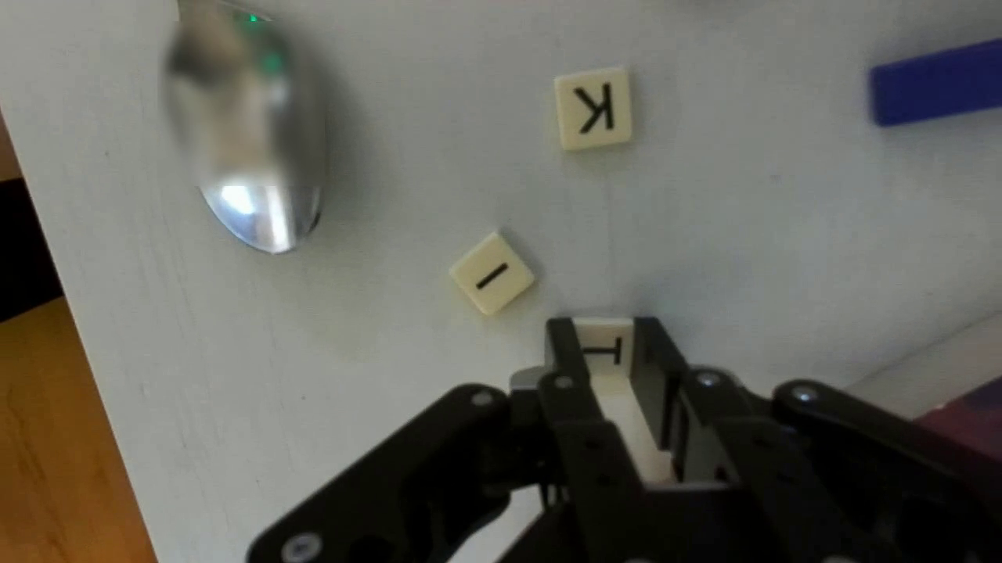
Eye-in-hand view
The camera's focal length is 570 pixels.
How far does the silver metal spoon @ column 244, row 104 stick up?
2.5 cm

